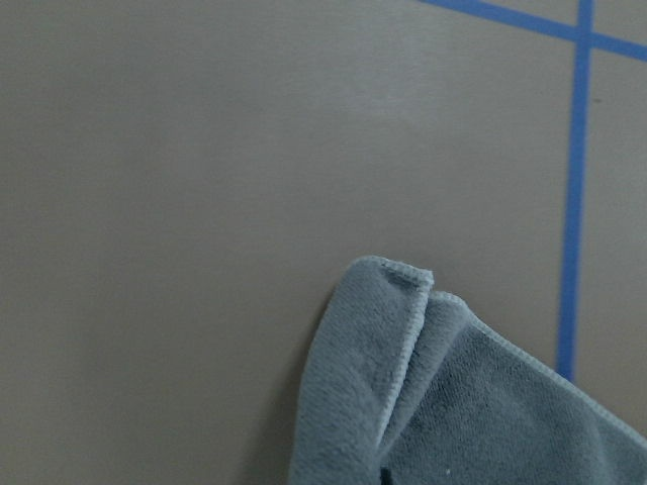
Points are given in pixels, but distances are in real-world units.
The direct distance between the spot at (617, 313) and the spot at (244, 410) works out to 7.9 in.
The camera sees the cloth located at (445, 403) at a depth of 8.4 in.
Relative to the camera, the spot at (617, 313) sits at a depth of 9.8 in.
